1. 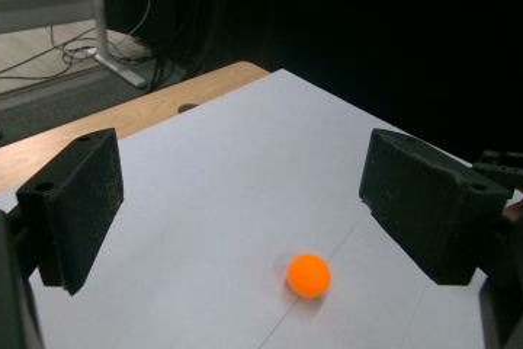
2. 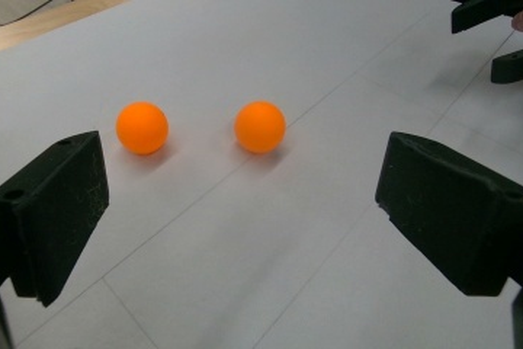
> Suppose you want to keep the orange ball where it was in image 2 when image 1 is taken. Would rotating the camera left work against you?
yes
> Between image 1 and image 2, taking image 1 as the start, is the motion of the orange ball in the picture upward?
yes
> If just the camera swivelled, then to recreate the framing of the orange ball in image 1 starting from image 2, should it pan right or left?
left
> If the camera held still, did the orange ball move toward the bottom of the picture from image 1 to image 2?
no
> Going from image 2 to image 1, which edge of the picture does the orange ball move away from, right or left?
left
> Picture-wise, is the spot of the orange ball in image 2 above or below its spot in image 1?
above
